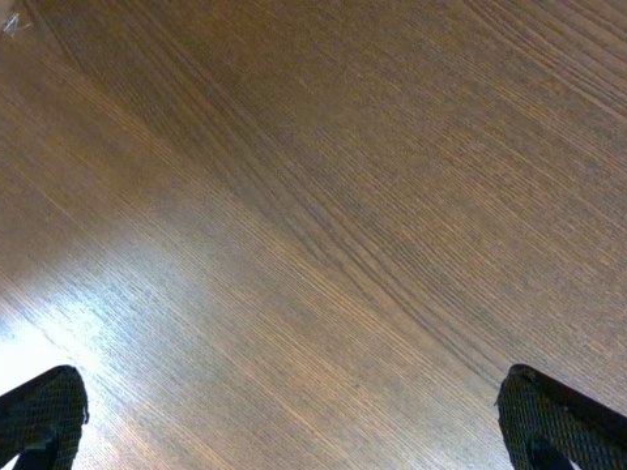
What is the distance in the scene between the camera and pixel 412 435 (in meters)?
0.28

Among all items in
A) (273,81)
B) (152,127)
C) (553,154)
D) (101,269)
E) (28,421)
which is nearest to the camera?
(28,421)

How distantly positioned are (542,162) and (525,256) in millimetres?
55

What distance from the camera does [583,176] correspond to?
0.24 meters

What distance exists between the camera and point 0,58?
0.32m

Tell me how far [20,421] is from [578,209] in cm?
27.0

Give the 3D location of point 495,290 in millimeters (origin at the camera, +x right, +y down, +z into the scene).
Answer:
(110, 34, 260)

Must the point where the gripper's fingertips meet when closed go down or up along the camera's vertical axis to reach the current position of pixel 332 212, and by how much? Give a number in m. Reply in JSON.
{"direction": "up", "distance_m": 0.049}

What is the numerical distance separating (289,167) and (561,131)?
6.29 inches

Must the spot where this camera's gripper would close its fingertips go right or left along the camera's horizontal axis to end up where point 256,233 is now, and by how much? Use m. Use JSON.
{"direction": "left", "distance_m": 0.035}

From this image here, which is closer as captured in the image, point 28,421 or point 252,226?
point 28,421

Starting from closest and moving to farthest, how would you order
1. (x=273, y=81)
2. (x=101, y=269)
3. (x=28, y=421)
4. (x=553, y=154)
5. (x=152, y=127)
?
(x=28, y=421) < (x=553, y=154) < (x=273, y=81) < (x=152, y=127) < (x=101, y=269)

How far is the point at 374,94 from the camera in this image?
0.26 metres

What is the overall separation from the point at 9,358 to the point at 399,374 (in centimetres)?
32.6

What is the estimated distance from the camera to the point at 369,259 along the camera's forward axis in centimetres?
27.4

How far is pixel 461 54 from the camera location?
247 mm

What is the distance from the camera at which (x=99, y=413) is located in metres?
0.34

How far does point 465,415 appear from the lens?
274 mm

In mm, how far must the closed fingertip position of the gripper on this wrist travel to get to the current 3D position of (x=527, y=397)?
48

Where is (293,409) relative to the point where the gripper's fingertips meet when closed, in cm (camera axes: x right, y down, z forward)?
(-1.0, 9.0, 20.4)

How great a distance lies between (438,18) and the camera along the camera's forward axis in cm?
24.8

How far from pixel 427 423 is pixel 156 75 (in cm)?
29.9

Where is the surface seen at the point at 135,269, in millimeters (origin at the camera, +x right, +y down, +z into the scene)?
(-134, 26, 313)

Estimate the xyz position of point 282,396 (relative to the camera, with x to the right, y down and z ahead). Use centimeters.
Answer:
(-2.2, 11.5, 30.0)

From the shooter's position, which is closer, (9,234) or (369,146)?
(369,146)

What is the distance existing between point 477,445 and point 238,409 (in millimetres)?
165

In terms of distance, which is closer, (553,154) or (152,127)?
(553,154)
